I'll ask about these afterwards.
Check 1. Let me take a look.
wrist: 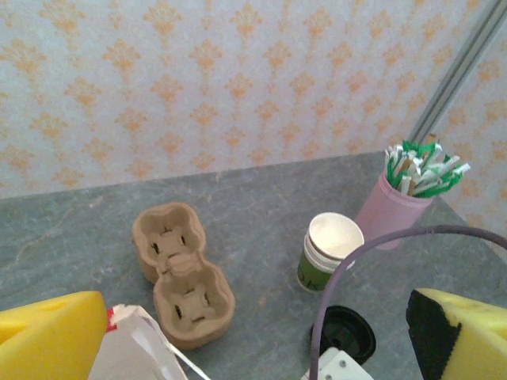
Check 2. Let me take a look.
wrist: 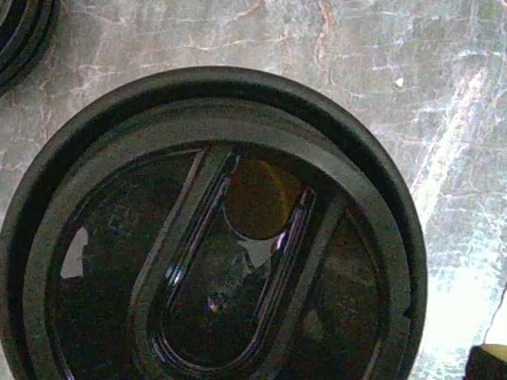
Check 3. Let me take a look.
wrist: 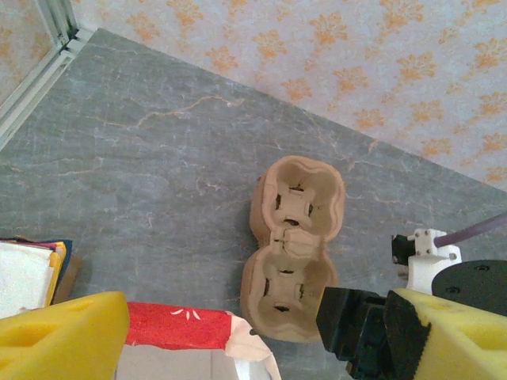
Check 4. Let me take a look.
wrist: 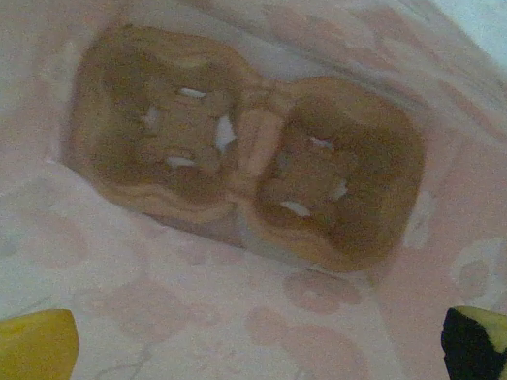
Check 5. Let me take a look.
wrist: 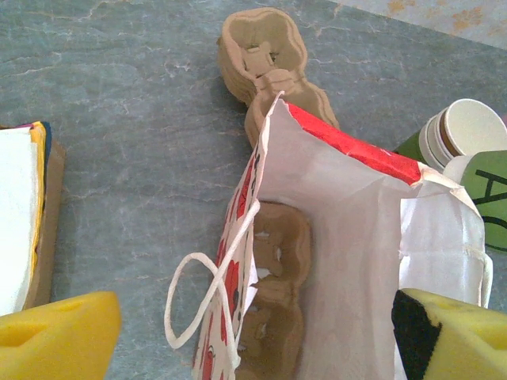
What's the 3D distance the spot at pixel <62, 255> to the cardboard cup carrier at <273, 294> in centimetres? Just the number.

25.2

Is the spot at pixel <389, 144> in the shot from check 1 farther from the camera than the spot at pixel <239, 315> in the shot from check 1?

Yes

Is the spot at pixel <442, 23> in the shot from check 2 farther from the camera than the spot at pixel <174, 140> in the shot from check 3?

No

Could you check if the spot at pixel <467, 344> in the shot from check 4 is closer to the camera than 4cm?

No

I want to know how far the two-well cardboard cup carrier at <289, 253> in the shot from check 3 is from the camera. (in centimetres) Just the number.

36.4

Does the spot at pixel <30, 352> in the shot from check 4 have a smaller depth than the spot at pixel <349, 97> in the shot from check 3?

Yes

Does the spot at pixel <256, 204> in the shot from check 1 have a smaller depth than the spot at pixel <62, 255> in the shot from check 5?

No

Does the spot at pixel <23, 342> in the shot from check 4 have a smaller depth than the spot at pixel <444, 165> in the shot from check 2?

Yes

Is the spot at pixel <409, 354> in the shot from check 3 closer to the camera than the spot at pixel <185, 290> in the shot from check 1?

Yes

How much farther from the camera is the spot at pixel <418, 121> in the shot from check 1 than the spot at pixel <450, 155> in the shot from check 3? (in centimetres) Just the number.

29.1

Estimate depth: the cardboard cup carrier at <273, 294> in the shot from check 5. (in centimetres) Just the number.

36.9

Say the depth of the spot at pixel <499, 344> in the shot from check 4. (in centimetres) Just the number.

7.3

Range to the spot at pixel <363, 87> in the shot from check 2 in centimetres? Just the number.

22.0

